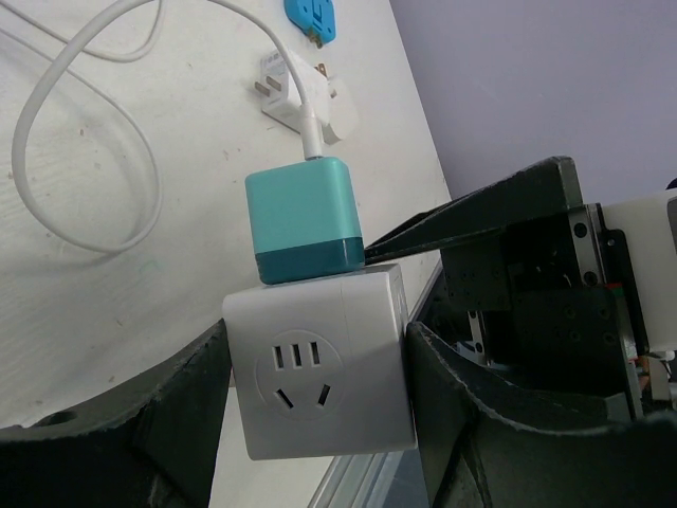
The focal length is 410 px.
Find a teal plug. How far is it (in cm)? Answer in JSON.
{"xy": [306, 217], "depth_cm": 15.4}
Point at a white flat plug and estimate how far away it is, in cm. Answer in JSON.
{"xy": [323, 93], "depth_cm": 37.3}
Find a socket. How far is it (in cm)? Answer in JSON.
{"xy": [316, 370], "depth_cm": 13.4}
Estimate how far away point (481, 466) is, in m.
0.07
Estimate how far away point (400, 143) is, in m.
0.58
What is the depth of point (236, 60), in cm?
32.9
